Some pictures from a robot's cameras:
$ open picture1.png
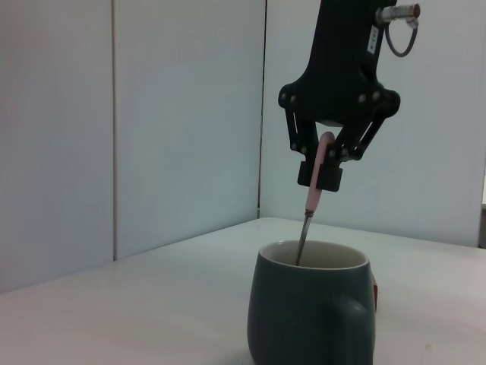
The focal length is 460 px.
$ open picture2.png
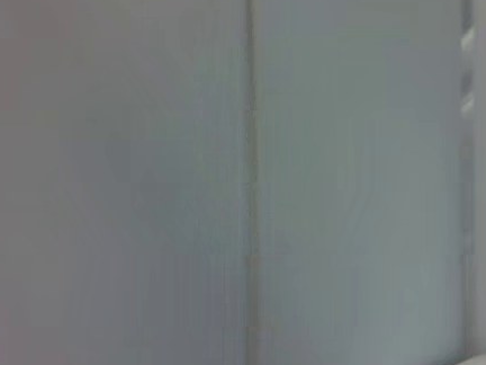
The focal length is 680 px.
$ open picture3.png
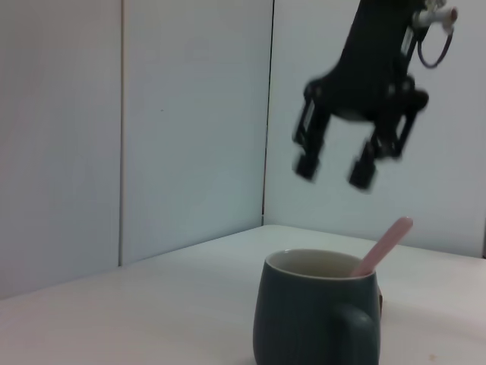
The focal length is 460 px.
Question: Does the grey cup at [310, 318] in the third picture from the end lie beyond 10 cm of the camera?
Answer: Yes

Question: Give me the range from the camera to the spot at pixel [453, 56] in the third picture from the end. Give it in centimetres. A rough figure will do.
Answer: 76

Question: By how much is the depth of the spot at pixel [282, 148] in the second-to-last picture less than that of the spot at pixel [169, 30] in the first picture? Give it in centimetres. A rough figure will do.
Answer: 10

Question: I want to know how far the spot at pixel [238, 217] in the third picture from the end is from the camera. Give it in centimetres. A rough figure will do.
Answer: 89

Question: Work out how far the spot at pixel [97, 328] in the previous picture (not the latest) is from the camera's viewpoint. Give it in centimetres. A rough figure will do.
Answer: 44

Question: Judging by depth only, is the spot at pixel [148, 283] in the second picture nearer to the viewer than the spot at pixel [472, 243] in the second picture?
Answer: Yes

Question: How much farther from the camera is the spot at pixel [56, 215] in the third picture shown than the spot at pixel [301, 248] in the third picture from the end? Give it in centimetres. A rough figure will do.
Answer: 17

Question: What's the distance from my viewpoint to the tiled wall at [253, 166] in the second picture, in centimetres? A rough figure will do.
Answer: 54

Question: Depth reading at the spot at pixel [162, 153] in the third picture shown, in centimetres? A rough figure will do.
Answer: 67

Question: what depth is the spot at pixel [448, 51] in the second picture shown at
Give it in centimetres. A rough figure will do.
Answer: 80

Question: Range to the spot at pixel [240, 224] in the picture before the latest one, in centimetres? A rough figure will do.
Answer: 53

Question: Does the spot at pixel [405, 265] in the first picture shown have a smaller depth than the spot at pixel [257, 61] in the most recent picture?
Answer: Yes

